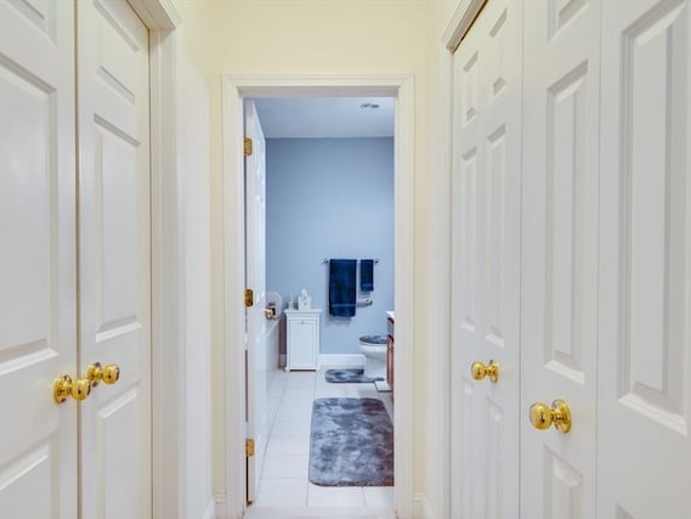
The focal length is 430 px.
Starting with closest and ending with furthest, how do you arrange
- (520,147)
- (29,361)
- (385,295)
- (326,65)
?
(29,361)
(520,147)
(326,65)
(385,295)

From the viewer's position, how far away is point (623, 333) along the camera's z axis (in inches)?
27.9

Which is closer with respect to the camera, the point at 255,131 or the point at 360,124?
the point at 255,131

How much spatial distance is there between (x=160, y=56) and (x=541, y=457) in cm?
161

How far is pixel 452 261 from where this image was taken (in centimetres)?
162

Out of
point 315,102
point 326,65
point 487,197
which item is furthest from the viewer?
point 315,102

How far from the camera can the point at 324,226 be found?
4.97 meters

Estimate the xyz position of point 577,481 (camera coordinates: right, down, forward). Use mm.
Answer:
(446, 429, 845)

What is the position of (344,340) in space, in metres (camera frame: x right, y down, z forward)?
(-0.02, 0.95, 5.00)

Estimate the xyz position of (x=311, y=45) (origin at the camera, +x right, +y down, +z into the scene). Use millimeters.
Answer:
(-157, -974, 1944)

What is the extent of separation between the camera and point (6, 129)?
29.4 inches

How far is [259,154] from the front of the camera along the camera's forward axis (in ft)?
7.94

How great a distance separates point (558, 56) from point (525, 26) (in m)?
0.20

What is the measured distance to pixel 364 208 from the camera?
4.98 meters

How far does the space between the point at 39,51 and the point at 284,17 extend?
1.34 meters

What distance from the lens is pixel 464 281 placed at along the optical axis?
151cm

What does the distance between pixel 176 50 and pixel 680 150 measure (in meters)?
1.45

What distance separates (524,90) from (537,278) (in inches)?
17.9

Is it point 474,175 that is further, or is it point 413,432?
point 413,432

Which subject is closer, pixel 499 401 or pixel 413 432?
pixel 499 401

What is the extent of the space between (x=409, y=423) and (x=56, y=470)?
1.42 meters

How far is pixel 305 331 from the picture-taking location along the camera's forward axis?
4.72 metres

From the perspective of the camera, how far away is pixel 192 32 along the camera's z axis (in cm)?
164
